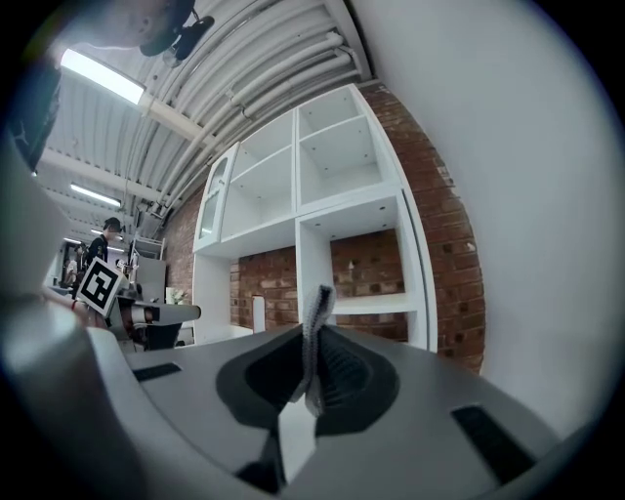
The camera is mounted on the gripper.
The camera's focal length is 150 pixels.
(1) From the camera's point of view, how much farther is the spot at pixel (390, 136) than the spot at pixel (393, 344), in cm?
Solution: The spot at pixel (390, 136) is 57.9 cm farther back.
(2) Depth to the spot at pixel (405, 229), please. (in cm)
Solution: About 27.4 cm from the camera.
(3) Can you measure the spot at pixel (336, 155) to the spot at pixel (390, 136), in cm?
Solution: Around 42.1 cm, point to point.
